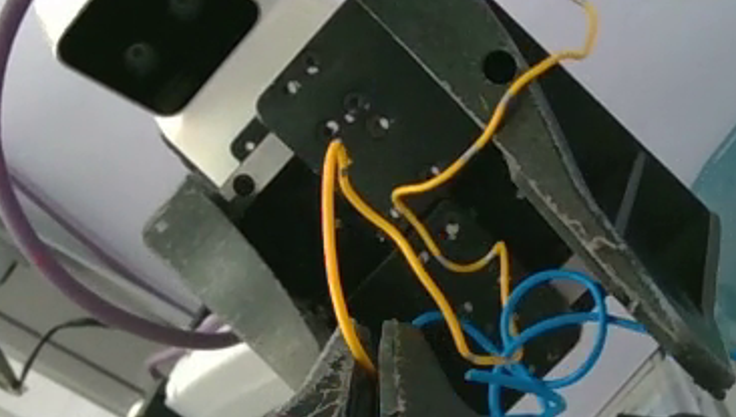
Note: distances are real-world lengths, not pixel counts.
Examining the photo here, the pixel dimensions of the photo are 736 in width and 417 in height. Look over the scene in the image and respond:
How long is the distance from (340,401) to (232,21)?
0.15m

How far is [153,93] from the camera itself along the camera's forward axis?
237mm

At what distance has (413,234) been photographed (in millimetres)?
219

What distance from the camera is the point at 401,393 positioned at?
0.10 m

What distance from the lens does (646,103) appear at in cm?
69.5

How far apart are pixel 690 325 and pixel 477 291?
0.249ft

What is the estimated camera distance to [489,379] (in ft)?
0.70

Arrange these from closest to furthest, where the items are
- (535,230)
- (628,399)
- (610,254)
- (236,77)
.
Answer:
1. (610,254)
2. (535,230)
3. (236,77)
4. (628,399)

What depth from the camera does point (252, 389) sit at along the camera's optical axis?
0.50 meters

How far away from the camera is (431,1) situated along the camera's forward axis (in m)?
0.20

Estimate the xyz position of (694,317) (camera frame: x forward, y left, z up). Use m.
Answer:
(0.157, -0.060, -0.020)

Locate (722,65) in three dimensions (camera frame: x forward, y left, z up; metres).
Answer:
(0.676, -0.282, 0.113)

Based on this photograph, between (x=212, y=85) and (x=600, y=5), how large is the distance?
1.630ft

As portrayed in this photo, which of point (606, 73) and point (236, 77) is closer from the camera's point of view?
point (236, 77)

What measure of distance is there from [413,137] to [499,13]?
37mm

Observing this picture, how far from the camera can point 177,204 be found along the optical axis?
220 mm

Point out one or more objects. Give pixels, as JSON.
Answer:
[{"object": "blue cable", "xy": [541, 329]}, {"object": "yellow cable", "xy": [330, 230]}]

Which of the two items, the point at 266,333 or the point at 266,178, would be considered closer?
the point at 266,333
